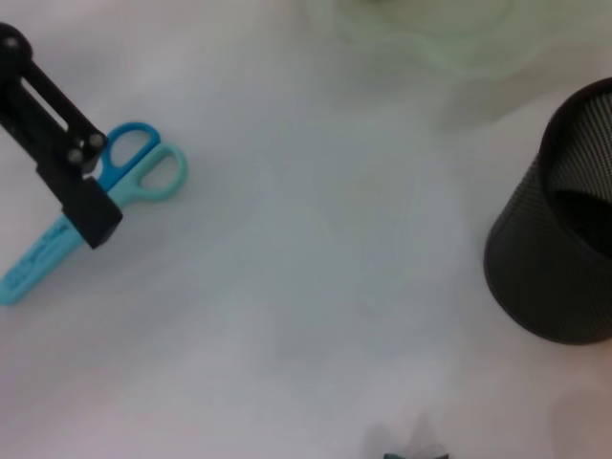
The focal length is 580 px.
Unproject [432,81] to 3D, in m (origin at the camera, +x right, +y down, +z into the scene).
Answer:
(0.070, -0.087, 0.337)

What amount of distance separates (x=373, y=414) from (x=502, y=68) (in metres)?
0.207

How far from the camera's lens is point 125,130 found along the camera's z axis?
332 mm

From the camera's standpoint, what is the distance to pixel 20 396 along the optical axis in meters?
0.285

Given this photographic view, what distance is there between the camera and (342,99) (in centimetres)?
33.6

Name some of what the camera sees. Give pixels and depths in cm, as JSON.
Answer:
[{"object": "scissors", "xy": [59, 247], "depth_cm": 30.5}, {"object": "pen holder", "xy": [559, 249], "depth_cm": 20.4}]

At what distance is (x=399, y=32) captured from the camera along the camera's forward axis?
1.142ft

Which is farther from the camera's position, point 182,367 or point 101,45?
point 101,45

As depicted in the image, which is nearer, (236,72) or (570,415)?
(570,415)

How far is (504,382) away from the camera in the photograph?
0.275m

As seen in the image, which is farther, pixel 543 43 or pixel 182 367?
pixel 543 43

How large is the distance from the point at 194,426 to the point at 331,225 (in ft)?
0.396

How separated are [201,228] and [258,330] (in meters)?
0.065

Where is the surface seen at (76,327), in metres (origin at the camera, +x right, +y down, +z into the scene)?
(-0.119, 0.049, 0.296)

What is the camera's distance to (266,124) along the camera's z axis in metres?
0.333

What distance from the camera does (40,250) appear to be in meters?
0.305

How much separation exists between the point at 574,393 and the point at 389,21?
229 millimetres

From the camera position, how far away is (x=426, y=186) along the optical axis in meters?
0.313
